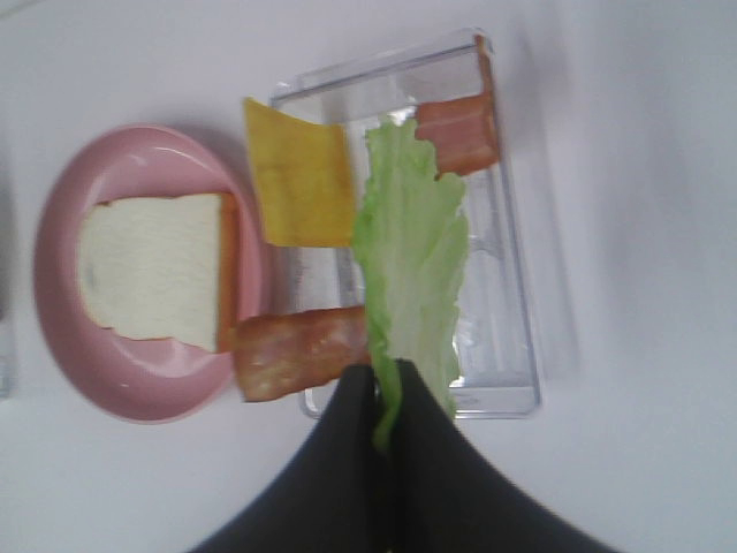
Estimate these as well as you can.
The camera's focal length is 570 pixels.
Of the pair the spot at (218, 249) and the spot at (417, 54), the one farther out is the spot at (218, 249).
